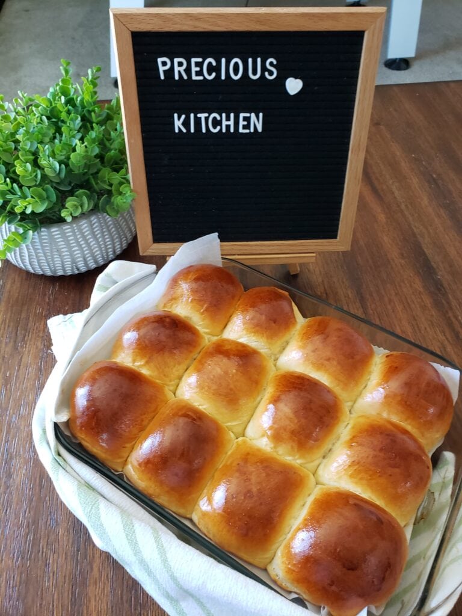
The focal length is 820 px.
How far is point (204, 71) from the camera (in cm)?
71.3
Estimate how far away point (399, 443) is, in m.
0.641
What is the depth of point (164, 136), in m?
0.748
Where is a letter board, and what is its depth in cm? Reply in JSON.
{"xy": [247, 125], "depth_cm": 74.7}
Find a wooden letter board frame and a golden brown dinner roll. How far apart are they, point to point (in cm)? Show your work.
Wooden letter board frame: pixel (238, 26), depth ≈ 68.8 cm
Golden brown dinner roll: pixel (252, 502), depth ≈ 61.4 cm
Gap in the image plane ≈ 38.2 cm
Depth gap = 68.8 - 61.4 = 7.4 cm
Total distance = √(gap in the image plane² + depth gap²) = √(38.2² + 7.4²) = 38.9 cm
